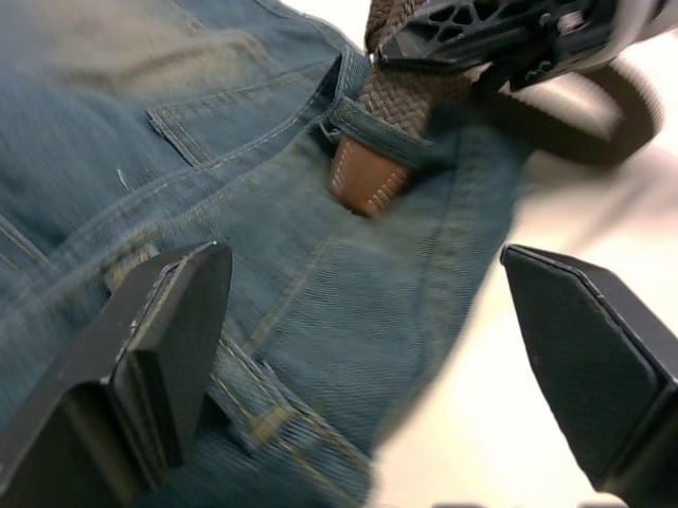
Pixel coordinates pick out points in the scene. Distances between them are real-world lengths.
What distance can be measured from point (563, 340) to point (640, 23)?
0.171m

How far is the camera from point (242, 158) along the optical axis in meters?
0.172

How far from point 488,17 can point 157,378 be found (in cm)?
18.0

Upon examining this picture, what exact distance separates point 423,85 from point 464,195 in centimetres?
5.3

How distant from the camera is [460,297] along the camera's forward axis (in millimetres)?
158

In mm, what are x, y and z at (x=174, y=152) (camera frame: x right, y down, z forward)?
(-64, -39, 163)

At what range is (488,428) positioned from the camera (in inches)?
5.12

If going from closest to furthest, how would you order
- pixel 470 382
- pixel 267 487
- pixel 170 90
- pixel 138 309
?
pixel 138 309 → pixel 267 487 → pixel 470 382 → pixel 170 90

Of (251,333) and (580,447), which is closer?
(580,447)

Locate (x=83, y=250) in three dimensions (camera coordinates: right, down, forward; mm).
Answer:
(-69, -1, 112)

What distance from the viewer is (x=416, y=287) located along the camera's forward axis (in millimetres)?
157

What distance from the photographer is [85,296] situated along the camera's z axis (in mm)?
102

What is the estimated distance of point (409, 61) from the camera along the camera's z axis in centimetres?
17.9

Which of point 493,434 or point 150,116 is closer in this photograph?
point 493,434

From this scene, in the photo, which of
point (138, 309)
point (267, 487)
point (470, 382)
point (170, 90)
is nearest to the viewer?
point (138, 309)

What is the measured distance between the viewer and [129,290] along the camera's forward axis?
0.234 feet

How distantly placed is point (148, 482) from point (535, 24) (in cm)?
20.0

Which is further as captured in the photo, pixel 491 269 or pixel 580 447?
pixel 491 269

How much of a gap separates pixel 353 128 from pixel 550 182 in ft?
0.400

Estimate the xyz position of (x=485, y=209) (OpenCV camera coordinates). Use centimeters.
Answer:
(6.9, -2.1, 19.3)

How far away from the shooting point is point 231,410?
3.93 inches

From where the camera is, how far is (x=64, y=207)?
0.389 feet

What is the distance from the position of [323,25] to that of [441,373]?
0.267 m
